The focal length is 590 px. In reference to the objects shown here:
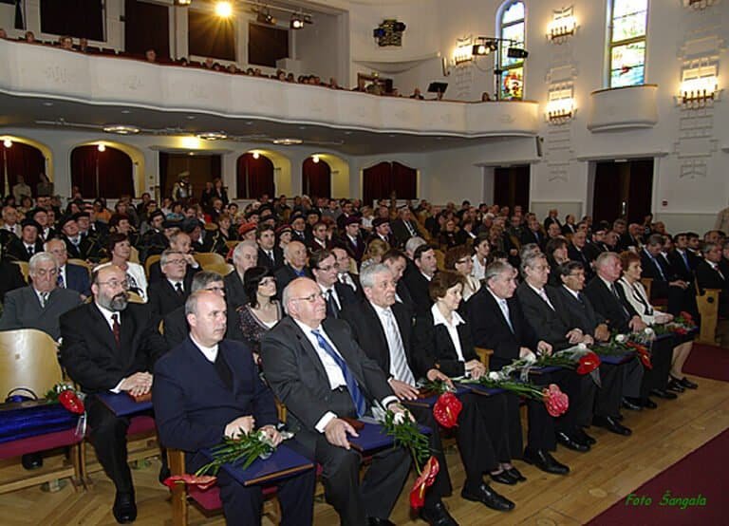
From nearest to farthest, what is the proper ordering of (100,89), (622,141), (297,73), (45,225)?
(45,225)
(100,89)
(622,141)
(297,73)

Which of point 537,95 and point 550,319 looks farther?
point 537,95

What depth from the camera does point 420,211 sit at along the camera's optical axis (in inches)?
567

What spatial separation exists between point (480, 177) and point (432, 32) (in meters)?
4.54

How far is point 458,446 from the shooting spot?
327cm

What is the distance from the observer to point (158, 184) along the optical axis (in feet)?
50.0

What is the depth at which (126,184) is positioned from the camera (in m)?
15.4

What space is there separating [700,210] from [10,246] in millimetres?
11948

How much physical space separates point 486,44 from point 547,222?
18.2ft

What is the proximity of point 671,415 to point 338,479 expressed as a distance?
317 cm

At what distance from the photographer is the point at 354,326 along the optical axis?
3.47 metres

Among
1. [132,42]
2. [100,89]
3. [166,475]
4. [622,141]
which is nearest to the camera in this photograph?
[166,475]

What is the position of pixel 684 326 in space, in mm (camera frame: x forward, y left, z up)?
(4754, -2569, -506)

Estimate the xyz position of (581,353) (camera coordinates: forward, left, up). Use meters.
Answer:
(3.80, -1.39, -0.58)

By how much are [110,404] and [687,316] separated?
14.7ft

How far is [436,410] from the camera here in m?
2.74

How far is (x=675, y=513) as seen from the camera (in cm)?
313

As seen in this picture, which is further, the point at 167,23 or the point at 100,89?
the point at 167,23

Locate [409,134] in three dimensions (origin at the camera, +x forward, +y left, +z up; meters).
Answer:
(14.47, -1.10, 3.14)

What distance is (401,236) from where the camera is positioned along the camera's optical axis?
10.9 meters

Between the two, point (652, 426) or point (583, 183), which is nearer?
point (652, 426)

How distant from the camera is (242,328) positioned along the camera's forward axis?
12.4 ft

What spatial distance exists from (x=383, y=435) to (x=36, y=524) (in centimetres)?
187
